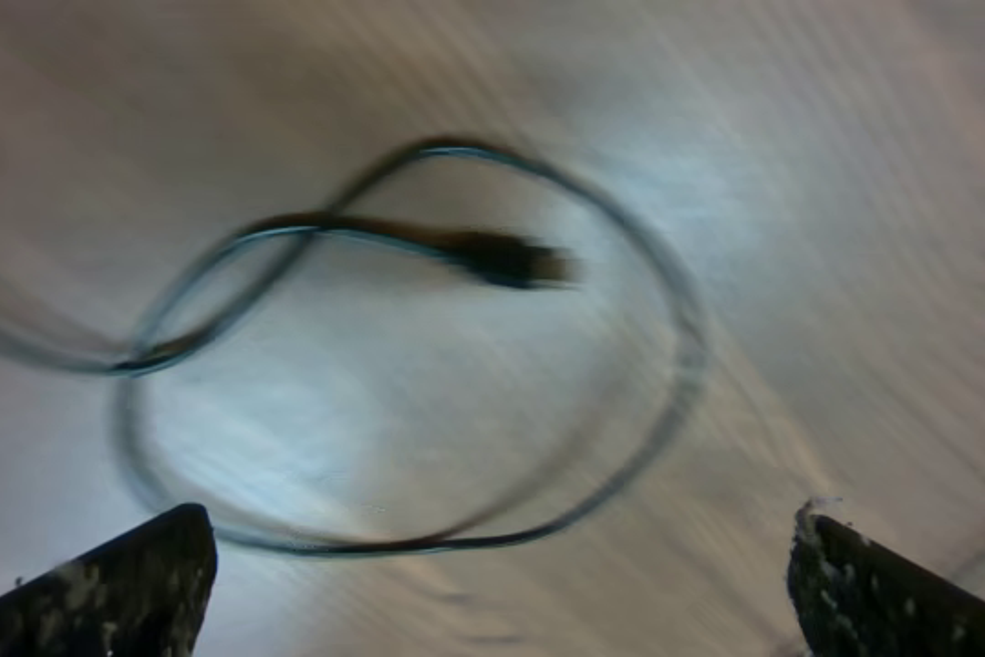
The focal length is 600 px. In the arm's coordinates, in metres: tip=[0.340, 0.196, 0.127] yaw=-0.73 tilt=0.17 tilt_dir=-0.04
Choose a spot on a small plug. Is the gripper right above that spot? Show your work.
Small plug: at (513, 263)
Spot straight below the gripper: (460, 297)
Offset right in the image ≈ 0.019 m
Offset up in the image ≈ 0.013 m
Image right, in the arm's axes = (cos(yaw), sin(yaw)) = (cos(-0.73), sin(-0.73)) = (0.745, -0.667)
Image up, in the arm's axes = (-sin(yaw), cos(yaw)) = (0.667, 0.745)
Move = offset right × image right + offset up × image up = 0.019 × (0.745, -0.667) + 0.013 × (0.667, 0.745) = (0.023, -0.003) m
Goal = tip + move = (0.340, 0.196) + (0.023, -0.003) = (0.363, 0.193) m
Distance to move = √(0.023² + (-0.003)²) = 0.023 m
Lined up (within 0.02 m)? 0.023 ≥ 0.02, so no
